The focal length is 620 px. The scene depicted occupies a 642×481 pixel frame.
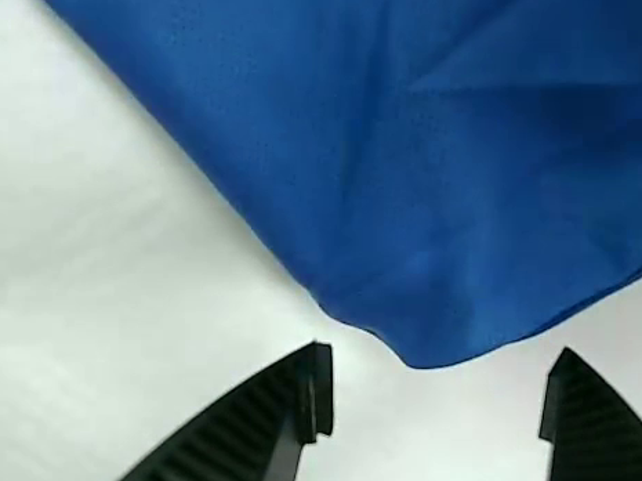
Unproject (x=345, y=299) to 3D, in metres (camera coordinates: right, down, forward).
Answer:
(0.007, 0.016, 0.170)

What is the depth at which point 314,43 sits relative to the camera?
154 mm

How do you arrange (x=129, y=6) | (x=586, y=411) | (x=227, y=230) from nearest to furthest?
(x=586, y=411) → (x=129, y=6) → (x=227, y=230)

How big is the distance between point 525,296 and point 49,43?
139 mm

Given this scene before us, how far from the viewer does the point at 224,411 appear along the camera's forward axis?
0.107 m

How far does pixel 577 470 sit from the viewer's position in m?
0.089

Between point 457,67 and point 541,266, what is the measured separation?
61mm

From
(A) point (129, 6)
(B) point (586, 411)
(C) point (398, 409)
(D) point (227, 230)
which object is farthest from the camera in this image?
(C) point (398, 409)

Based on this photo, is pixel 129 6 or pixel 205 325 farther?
pixel 205 325

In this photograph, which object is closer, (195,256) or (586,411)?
(586,411)

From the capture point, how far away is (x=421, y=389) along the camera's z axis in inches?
8.08

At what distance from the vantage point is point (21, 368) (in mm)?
198

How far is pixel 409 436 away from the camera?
21.6cm

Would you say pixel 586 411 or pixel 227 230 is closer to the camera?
pixel 586 411

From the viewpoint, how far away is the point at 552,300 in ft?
0.580

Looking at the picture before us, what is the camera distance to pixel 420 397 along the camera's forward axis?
207mm

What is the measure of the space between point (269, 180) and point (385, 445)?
110 millimetres

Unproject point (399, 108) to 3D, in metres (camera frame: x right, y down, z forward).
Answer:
(0.020, -0.034, 0.161)

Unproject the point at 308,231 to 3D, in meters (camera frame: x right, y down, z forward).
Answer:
(-0.003, -0.002, 0.168)

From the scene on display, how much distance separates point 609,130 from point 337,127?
0.073 m

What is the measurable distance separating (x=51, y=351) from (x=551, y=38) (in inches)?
6.58

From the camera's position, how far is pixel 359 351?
0.197 meters

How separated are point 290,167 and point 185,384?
84 millimetres
